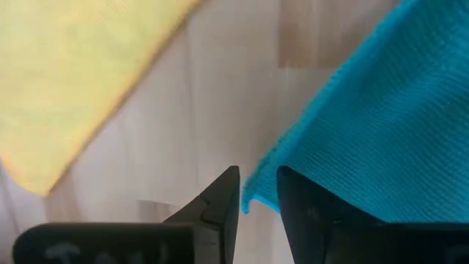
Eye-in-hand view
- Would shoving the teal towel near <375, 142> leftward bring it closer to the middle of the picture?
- yes
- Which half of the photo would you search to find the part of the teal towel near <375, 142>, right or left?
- right
